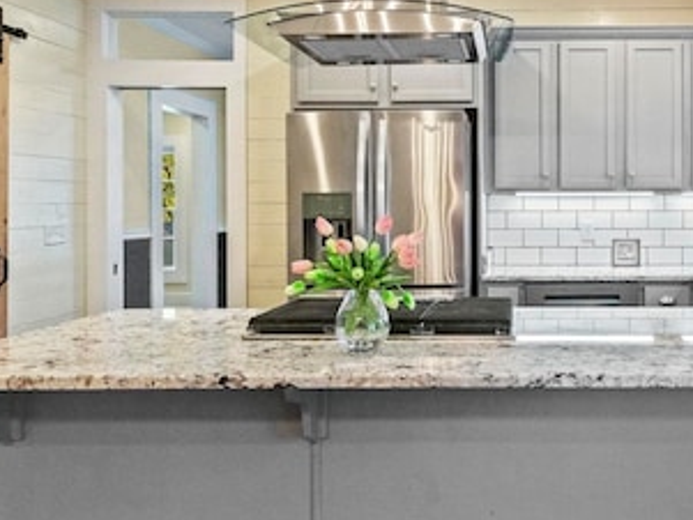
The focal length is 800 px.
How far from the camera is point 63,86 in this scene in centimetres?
488

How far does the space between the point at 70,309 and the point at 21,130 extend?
1.08m

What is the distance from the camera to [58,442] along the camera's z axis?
2228mm

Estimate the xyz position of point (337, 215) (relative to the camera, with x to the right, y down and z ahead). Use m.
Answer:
(-0.04, -0.24, 4.35)

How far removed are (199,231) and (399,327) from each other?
5.43 meters

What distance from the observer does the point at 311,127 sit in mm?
4348

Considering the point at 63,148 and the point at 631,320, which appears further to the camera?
the point at 63,148

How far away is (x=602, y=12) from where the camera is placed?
4.50 metres

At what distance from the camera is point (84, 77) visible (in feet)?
16.7

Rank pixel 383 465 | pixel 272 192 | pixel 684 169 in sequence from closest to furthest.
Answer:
pixel 383 465 < pixel 684 169 < pixel 272 192

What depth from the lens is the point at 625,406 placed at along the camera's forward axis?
194cm

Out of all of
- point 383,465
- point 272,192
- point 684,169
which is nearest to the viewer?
point 383,465

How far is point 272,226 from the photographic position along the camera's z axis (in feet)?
16.2

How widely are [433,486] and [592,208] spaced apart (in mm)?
2963

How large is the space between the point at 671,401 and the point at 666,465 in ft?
0.55

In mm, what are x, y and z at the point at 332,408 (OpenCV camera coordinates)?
(-26, 375, 2086)

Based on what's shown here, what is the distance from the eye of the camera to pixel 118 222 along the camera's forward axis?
5.17m

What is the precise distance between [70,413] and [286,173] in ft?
8.54

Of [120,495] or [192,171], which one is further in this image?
[192,171]

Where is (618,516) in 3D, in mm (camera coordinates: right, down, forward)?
(691, 657, 1973)

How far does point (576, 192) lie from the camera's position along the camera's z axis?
435cm

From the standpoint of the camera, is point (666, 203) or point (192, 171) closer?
point (666, 203)

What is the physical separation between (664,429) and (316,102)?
3.00 metres
